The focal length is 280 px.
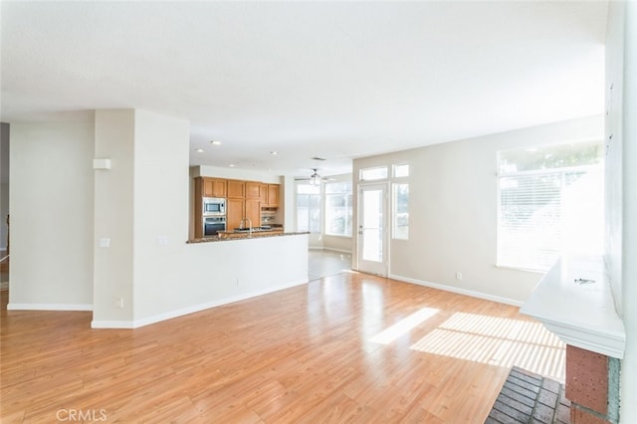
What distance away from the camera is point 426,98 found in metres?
3.05

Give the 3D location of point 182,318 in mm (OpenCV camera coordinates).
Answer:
(-1833, 1443, 3740)

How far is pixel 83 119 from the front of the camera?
389 cm

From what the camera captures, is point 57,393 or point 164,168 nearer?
point 57,393

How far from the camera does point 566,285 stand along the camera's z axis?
4.78 ft

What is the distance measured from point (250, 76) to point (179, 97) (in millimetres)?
1015

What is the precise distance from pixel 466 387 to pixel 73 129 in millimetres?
5732

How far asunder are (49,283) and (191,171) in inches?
184

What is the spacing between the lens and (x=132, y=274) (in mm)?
3459

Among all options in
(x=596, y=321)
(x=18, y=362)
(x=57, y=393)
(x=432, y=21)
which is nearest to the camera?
(x=596, y=321)

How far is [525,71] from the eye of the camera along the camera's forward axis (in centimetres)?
246

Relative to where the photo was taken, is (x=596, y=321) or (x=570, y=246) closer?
(x=596, y=321)

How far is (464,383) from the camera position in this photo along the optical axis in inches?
93.0

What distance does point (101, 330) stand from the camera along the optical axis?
3.36 m

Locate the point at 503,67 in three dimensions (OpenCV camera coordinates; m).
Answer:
(1.59, -1.25, 2.39)

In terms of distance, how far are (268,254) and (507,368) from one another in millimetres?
3625

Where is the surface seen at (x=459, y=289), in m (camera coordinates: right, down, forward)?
(2.50, 1.37, 4.92)

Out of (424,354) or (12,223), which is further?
(12,223)

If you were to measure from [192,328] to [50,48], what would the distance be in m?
3.03

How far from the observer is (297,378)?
242 cm

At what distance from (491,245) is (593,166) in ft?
5.43

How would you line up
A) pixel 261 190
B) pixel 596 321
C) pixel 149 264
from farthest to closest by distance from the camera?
pixel 261 190 > pixel 149 264 > pixel 596 321

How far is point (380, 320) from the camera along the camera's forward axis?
3674 millimetres
